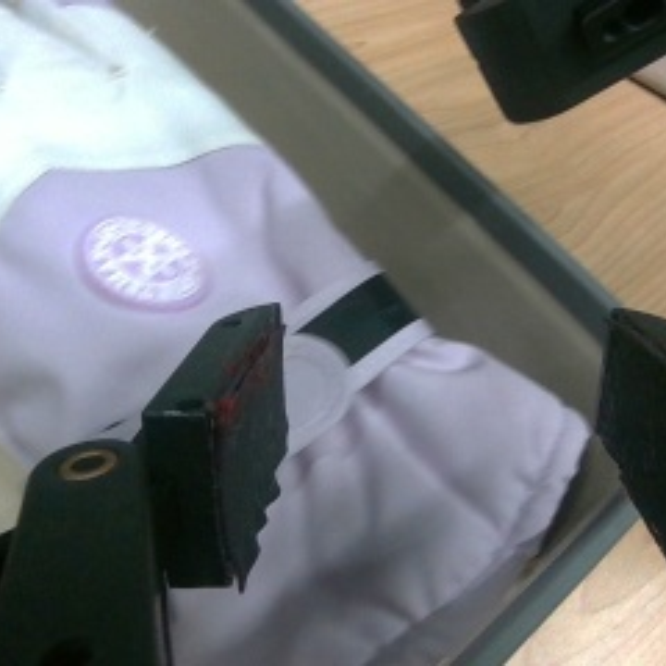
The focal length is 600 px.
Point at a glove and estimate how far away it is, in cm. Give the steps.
Location: (51, 209)
Endpoints: (19, 453), (279, 160)
Size in pixels = √((279 − 19)² + (453 − 160)²) = 392 px
Physical size ≈ 9.8 cm
Depth = focal length × physical size / size in pixels = 600 × 9.8 / 392 = 15.0 cm
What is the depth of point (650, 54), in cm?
10.6
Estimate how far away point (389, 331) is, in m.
0.151
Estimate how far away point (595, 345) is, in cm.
16.0
